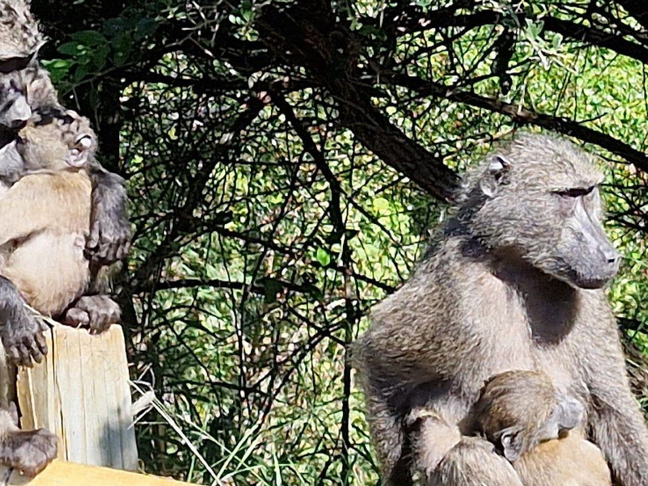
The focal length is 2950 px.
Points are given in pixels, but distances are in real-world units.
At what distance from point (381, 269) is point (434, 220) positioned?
1.79m

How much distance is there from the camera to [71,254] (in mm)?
7635

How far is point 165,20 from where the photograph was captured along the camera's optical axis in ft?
25.8

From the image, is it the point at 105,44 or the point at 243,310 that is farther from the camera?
the point at 243,310

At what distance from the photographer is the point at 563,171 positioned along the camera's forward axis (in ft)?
20.6

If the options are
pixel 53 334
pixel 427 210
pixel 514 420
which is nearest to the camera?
pixel 514 420

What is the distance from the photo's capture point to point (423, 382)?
6169mm

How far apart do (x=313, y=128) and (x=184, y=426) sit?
1.50 metres

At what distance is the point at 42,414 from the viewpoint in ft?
22.4

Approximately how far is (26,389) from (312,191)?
3420mm

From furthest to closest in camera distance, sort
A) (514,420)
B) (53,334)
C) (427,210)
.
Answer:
1. (427,210)
2. (53,334)
3. (514,420)

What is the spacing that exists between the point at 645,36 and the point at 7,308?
311 cm

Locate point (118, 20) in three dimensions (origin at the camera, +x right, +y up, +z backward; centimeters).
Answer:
(-55, 60, -790)

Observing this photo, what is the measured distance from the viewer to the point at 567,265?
607 cm

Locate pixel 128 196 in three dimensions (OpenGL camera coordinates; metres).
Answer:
(-0.68, 0.16, -10.25)

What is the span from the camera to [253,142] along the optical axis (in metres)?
10.3

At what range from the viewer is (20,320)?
22.5 feet

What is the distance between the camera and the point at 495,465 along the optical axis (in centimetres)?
540

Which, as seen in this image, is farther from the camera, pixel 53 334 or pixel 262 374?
pixel 262 374

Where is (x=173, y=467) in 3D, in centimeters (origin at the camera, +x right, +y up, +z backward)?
(-46, -69, -911)

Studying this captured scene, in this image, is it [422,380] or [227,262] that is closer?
[422,380]

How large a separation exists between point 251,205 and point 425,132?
785 mm

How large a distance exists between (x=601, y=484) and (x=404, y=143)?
3074 mm
